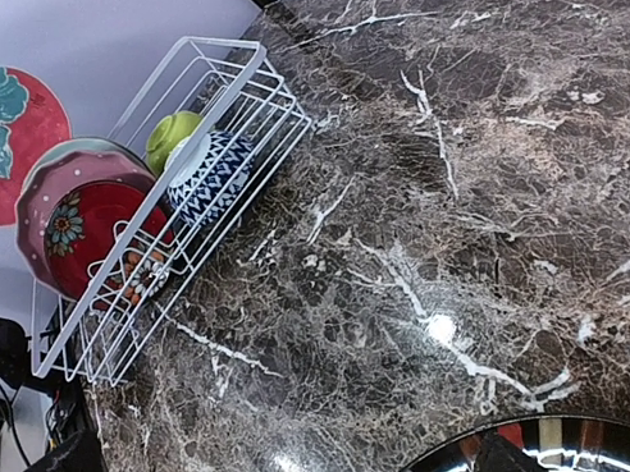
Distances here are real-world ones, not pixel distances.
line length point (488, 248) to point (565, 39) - 0.19 m
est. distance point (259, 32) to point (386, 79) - 0.39 m
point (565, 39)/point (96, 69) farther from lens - point (96, 69)
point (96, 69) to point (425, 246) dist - 0.66 m
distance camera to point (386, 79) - 0.41 m
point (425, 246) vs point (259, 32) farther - point (259, 32)
